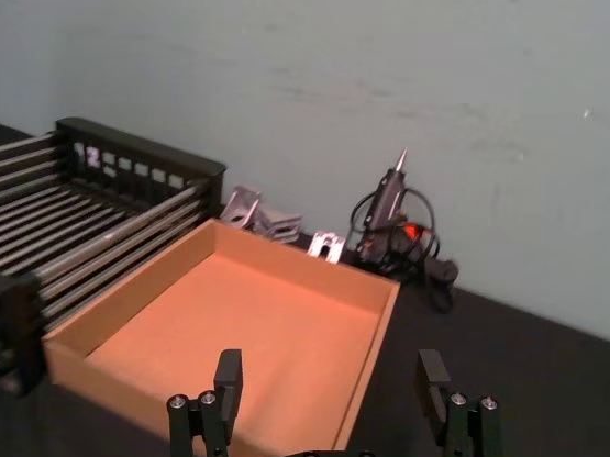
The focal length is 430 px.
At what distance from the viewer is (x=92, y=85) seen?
1.951ft

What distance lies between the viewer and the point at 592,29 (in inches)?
13.82

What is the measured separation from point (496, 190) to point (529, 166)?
1.49 inches

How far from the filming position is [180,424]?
5.79 inches

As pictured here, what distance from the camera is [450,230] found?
46.4cm

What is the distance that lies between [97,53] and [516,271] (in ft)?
1.90

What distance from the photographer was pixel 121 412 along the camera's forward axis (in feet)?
0.93

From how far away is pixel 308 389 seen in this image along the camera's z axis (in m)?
0.32

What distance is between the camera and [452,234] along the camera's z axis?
0.47m

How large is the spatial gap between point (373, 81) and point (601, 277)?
0.30 metres

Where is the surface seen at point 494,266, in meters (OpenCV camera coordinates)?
(0.204, 0.041, 0.460)

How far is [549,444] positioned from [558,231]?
0.667 ft

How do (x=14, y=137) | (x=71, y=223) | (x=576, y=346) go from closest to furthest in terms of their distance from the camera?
(x=576, y=346) → (x=71, y=223) → (x=14, y=137)

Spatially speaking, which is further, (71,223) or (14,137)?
(14,137)

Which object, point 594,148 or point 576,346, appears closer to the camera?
point 594,148

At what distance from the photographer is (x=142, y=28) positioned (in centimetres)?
52.8

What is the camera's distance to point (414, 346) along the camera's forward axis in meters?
0.38

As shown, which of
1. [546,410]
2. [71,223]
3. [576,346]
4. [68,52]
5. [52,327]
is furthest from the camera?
[68,52]

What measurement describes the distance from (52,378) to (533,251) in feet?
1.44

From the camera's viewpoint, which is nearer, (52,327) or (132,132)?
(52,327)

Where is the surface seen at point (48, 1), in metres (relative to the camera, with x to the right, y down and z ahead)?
(-0.335, -0.297, 0.572)

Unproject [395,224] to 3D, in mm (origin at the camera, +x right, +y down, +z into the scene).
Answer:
(91, -4, 434)

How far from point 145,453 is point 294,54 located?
15.31 inches
